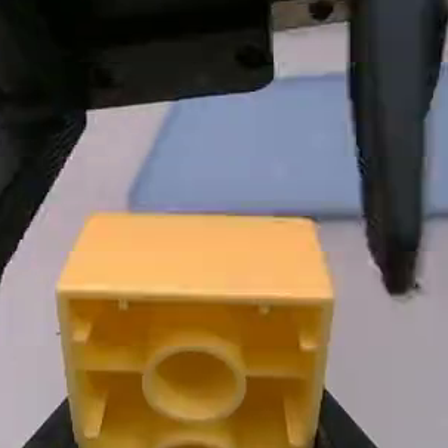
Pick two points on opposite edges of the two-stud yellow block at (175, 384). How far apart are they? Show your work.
True span: about 3.2 cm
Opposite edges: (67, 381), (322, 389)
Apparent span = sqrt((322 - 67)^2 + (389 - 381)^2) = 255 px
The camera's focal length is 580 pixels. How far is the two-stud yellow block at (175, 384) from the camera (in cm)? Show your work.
Depth = focal length * true span / apparent span = 580 * 3.2 / 255 = 7.3 cm
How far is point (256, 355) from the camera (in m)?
0.072
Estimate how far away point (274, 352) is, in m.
0.073
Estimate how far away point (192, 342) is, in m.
0.070
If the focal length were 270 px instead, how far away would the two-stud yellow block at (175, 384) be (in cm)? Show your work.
Depth = focal length * true span / apparent span = 270 * 3.2 / 255 = 3.4 cm
